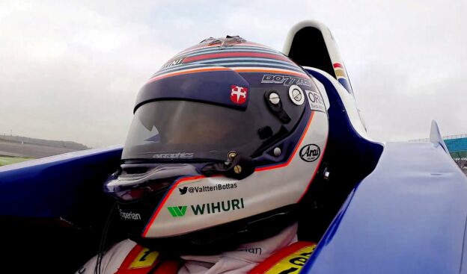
The breadth of the racing helmet @ (218, 148) is about 24.6 centimetres.
Measured from the camera, the racing helmet @ (218, 148) is 50.3 centimetres away.
